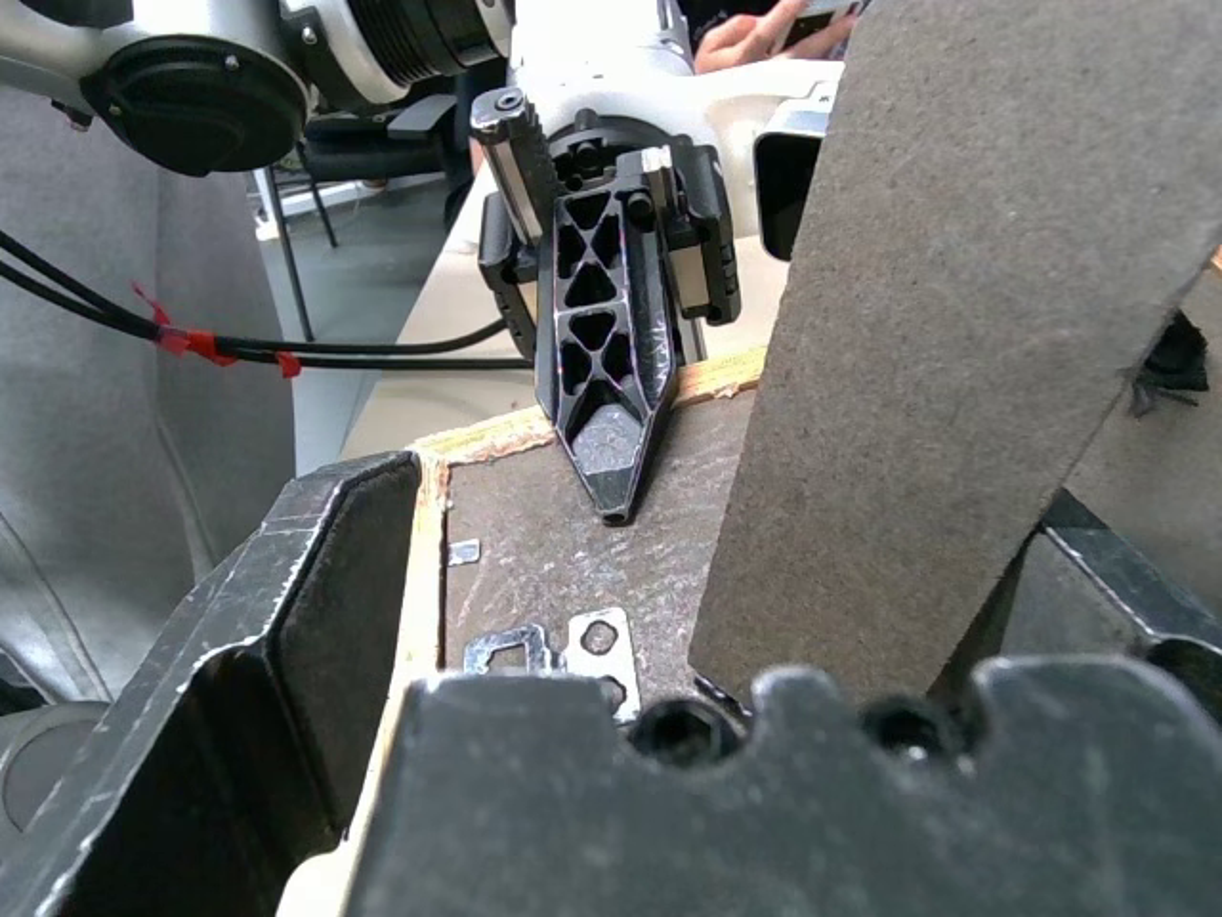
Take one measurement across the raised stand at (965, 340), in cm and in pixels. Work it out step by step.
Real size ≈ 3.2 cm
Opposite edges: (786, 294), (1126, 383)
Size in pixels = √((1126 − 786)² + (383 − 294)²) = 351 px
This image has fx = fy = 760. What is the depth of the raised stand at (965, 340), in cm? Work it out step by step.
Depth = focal length × real size / size in pixels = 760 × 3.2 / 351 = 6.9 cm
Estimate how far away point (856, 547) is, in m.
0.084
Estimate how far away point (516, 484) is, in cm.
14.3
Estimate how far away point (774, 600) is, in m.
0.093
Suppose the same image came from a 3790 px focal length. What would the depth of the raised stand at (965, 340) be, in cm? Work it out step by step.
Depth = focal length × real size / size in pixels = 3790 × 3.2 / 351 = 34.6 cm
